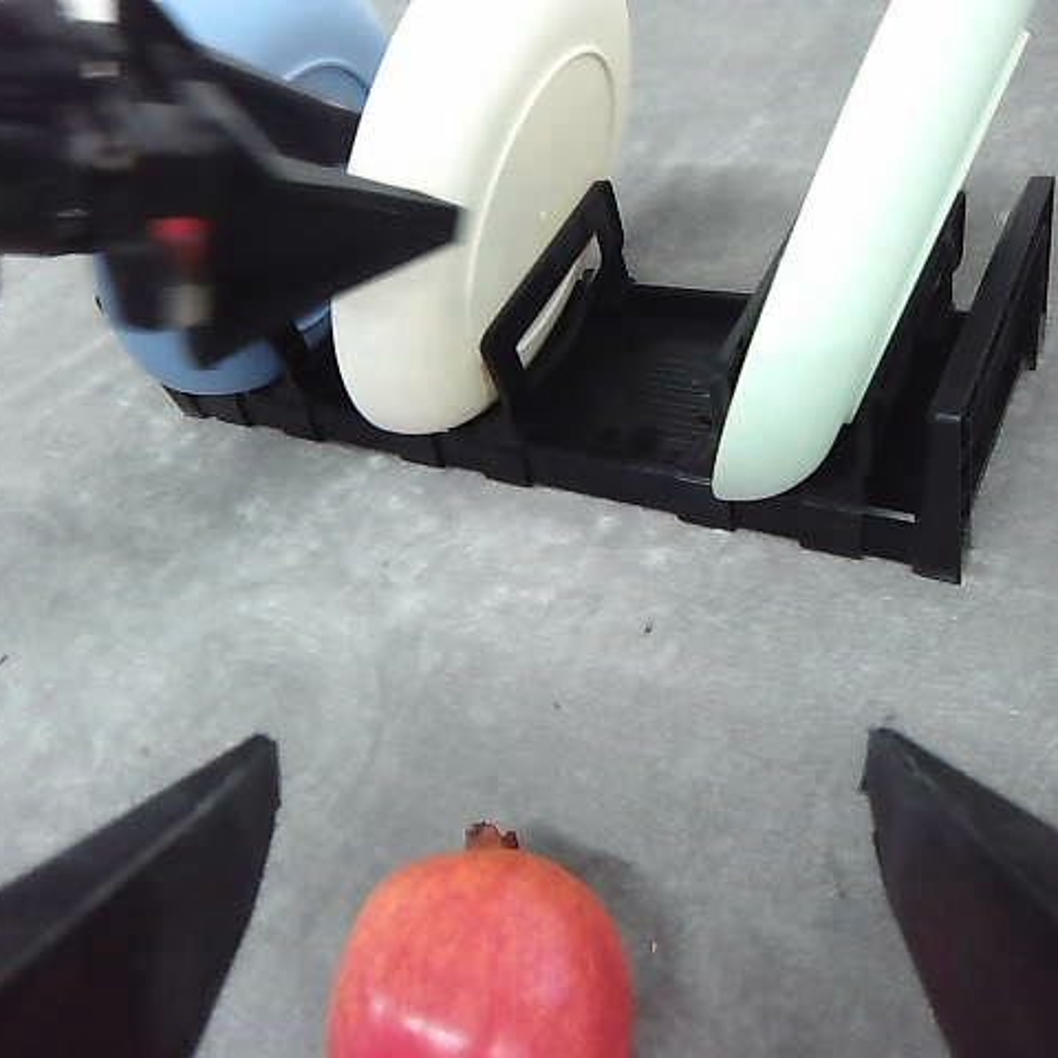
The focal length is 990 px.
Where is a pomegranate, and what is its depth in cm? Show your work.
Location: (483, 962)
Edge pixels: (347, 940), (620, 940)
Size in the image = 620 - 347 = 273 px
Physical size ≈ 7.0 cm
Distance = focal length × physical size / size in the image = 990 × 7.0 / 273 = 25.4 cm
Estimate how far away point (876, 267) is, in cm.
23.5
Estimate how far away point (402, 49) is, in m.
0.304
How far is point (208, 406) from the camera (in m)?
0.519
